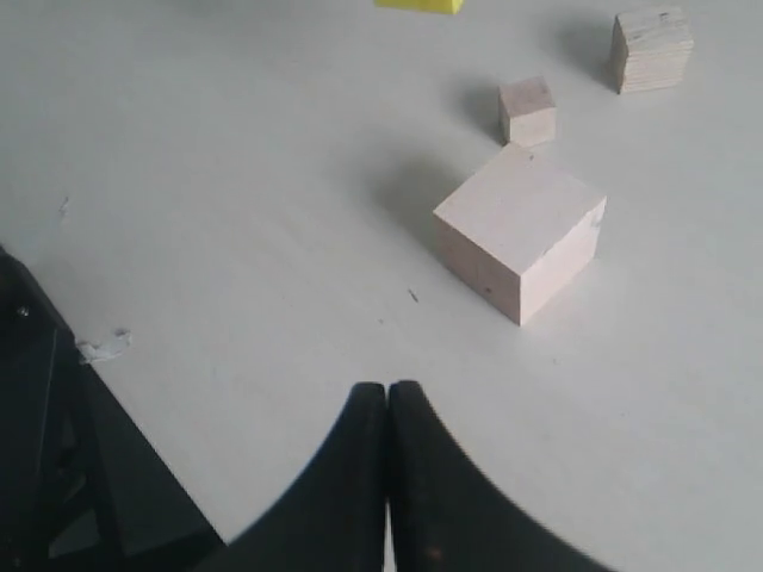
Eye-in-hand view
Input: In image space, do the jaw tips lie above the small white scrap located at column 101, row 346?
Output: no
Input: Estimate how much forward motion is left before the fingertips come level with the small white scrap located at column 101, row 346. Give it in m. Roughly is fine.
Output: around 0.34 m
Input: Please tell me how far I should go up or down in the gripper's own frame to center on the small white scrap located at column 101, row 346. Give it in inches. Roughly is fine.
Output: 6 in down
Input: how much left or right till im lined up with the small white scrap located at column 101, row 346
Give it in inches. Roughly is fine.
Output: 9 in left
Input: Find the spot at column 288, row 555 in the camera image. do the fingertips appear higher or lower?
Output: higher
